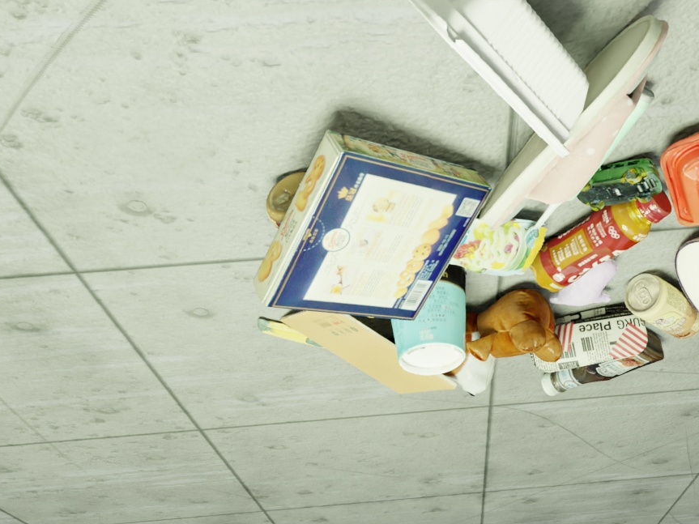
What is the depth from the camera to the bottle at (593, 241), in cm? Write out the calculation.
Edge pixels: (535, 277), (667, 196)
Actual size across the view ≈ 17.6 cm
Apparent size = √((667 − 535)² + (277 − 196)²) = 155 px
Focal length ≈ 740 px
Distance from the camera = focal length × actual size / apparent size = 740 × 17.6 / 155 = 84.0 cm
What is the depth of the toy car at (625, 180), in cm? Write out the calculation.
Edge pixels: (577, 196), (662, 180)
Actual size across the view ≈ 9.1 cm
Apparent size = √((662 − 577)² + (196 − 180)²) = 86 px
Distance from the camera = focal length × actual size / apparent size = 740 × 9.1 / 86 = 78.3 cm
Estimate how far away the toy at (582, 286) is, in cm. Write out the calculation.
Edge pixels: (551, 303), (615, 260)
Actual size across the view ≈ 9.7 cm
Apparent size = √((615 − 551)² + (303 − 260)²) = 77 px
Distance from the camera = focal length × actual size / apparent size = 740 × 9.7 / 77 = 93.2 cm
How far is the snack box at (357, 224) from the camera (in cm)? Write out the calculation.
Edge pixels: (259, 297), (489, 185)
Actual size across the view ≈ 25.4 cm
Apparent size = √((489 − 259)² + (297 − 185)²) = 256 px
Distance from the camera = focal length × actual size / apparent size = 740 × 25.4 / 256 = 73.4 cm
